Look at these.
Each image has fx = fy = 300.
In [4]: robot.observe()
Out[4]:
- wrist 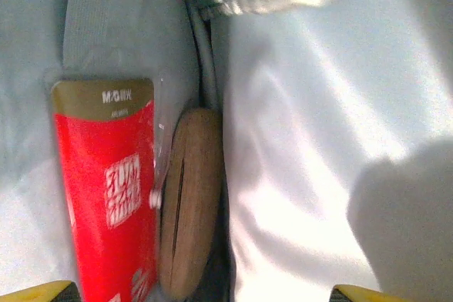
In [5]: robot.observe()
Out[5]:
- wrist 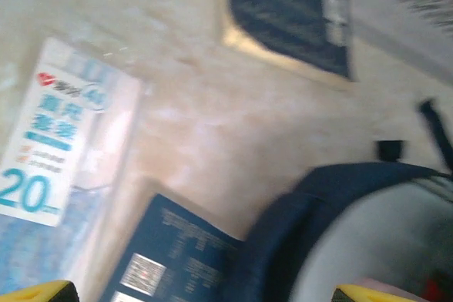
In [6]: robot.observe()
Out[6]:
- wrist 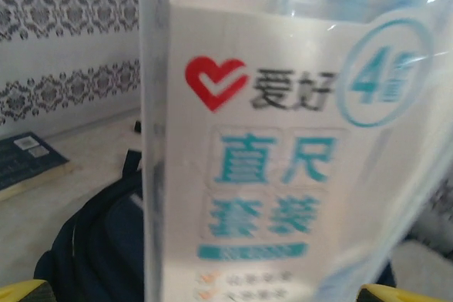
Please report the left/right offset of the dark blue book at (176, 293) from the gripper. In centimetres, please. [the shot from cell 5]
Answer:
left by 2.1
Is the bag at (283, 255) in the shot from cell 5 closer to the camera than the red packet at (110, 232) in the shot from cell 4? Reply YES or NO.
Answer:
NO
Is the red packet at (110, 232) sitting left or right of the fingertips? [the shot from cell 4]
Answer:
left
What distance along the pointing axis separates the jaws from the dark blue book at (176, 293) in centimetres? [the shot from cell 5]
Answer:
11.2
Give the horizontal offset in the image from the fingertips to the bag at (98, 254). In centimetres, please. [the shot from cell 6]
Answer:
left by 11.1
